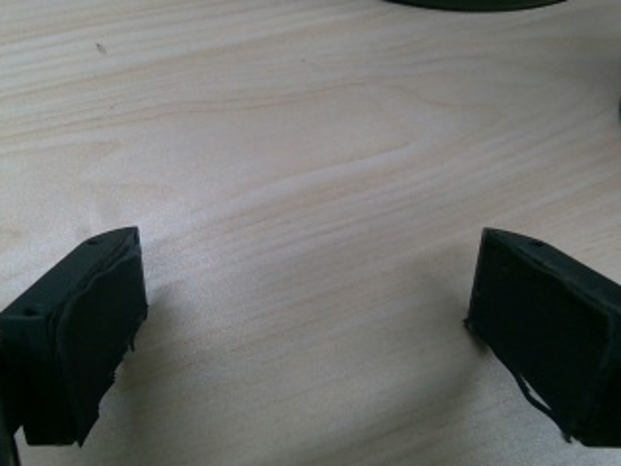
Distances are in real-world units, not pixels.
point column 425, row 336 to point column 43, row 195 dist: 109 mm
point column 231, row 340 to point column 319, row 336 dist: 21 mm
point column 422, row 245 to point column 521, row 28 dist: 104 mm
